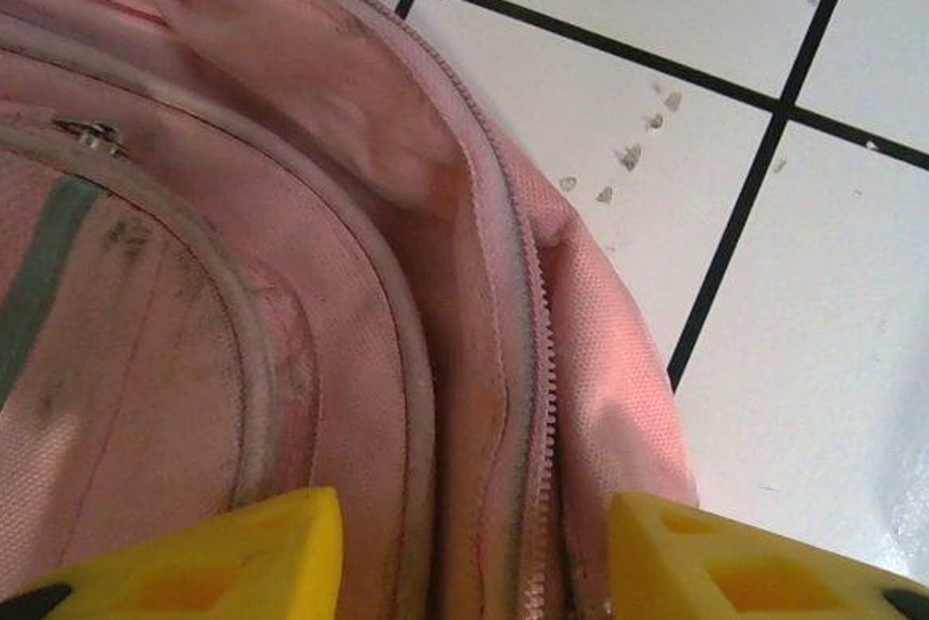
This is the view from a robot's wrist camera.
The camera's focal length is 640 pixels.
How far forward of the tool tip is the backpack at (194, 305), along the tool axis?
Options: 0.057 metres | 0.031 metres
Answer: 0.031 metres
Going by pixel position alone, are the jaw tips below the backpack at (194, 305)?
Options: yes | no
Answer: yes
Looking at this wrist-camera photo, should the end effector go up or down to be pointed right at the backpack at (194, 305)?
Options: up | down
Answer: up
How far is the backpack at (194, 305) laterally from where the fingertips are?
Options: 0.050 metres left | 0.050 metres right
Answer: 0.050 metres left
